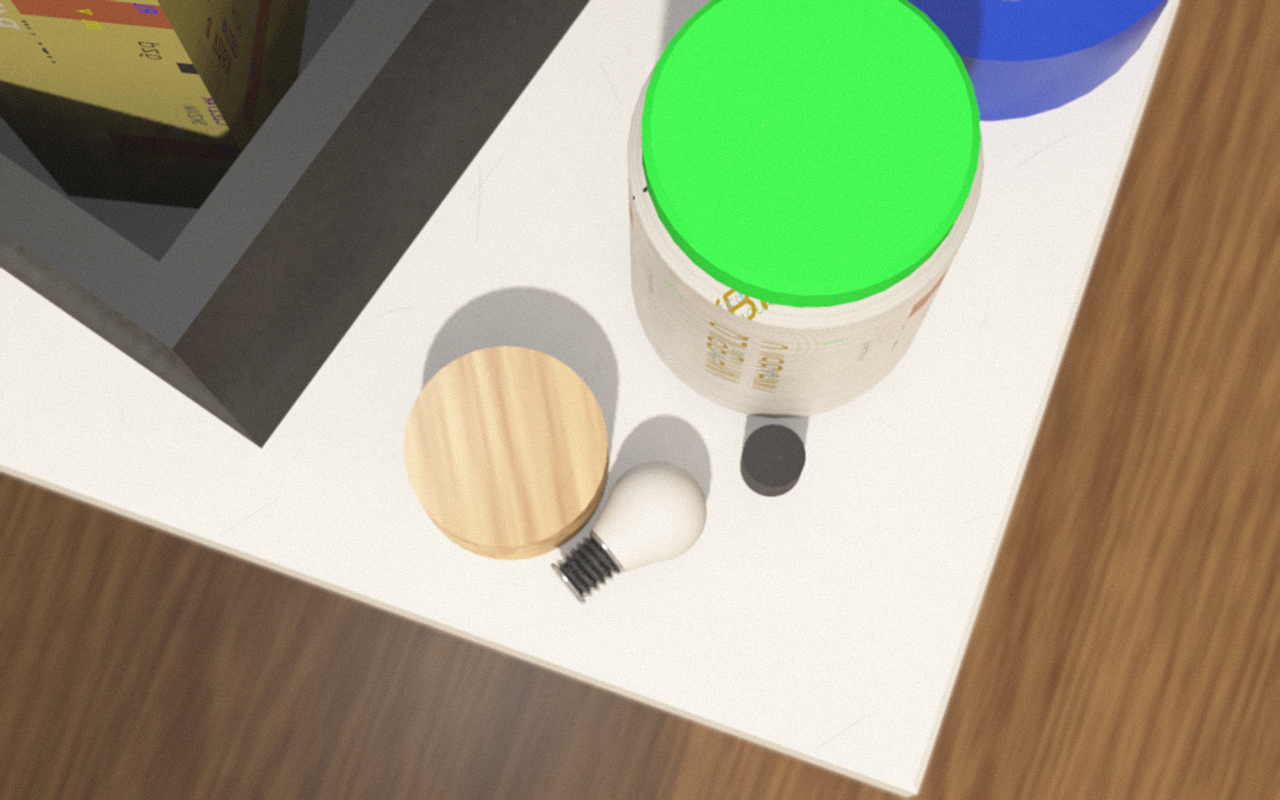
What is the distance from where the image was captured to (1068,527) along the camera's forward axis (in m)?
1.52

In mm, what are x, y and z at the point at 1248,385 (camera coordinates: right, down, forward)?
(394, -9, 1534)

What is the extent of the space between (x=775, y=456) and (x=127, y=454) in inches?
6.70

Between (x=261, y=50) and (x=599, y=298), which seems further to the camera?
(x=599, y=298)

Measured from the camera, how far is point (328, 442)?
24.55 inches

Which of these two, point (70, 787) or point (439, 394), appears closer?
point (439, 394)

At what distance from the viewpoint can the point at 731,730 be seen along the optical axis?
2.041ft

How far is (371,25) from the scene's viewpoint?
0.52m

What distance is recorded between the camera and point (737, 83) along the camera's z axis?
0.51m

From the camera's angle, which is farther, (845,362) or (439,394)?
(439,394)

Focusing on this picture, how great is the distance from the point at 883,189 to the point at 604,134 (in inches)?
5.99

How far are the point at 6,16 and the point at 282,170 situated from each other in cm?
6.5

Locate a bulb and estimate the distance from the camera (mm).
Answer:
(637, 527), 595 mm

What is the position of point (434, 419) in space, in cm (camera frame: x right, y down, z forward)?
(-5.2, 0.5, 59.9)

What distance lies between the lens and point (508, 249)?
63.4 cm

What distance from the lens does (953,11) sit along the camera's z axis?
596 mm

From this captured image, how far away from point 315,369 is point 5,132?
10.8 centimetres

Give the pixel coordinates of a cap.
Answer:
(772, 460)

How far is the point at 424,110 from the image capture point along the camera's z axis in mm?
568
